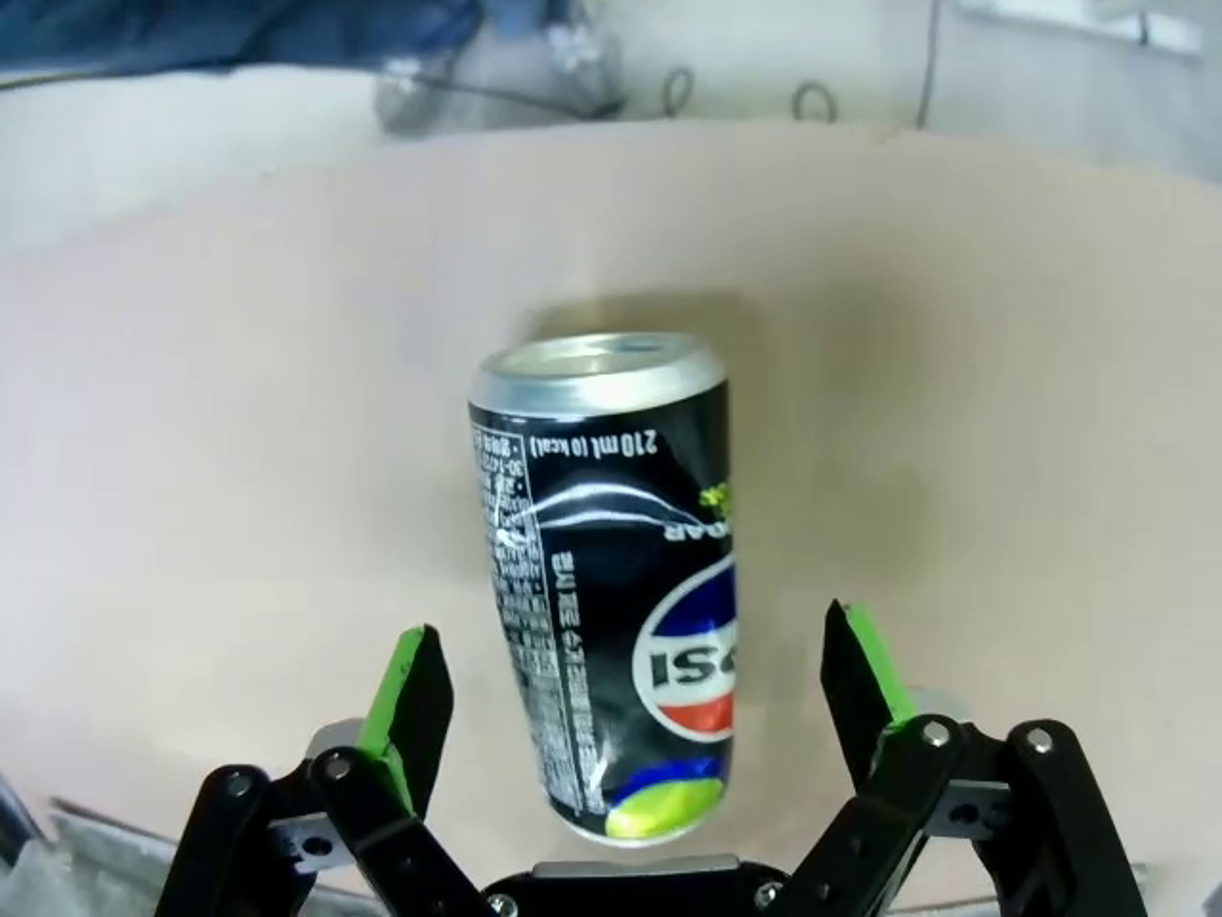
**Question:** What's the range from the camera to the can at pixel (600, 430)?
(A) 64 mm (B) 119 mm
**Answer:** B

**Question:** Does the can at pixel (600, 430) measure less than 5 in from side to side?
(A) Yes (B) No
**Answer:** A

